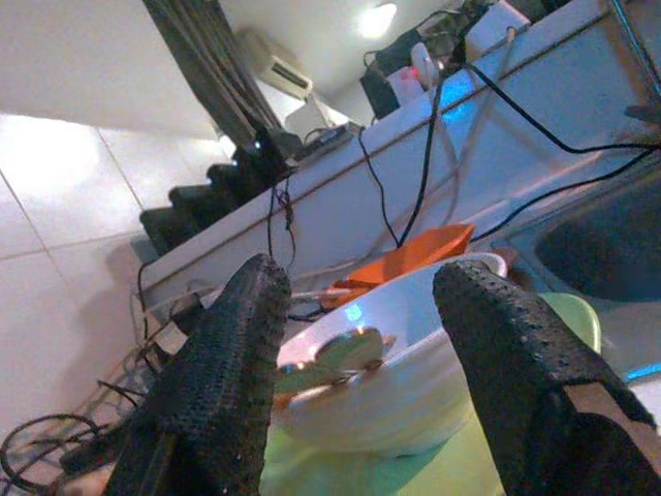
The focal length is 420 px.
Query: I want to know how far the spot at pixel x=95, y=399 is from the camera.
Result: 63.7 cm
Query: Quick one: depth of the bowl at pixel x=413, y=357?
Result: 15.5 cm
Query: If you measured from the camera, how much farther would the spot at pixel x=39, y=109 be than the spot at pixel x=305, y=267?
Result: 12.3 cm
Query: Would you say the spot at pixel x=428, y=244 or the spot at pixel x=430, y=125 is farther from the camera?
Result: The spot at pixel x=430, y=125
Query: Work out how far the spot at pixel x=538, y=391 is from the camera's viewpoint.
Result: 6.3 cm
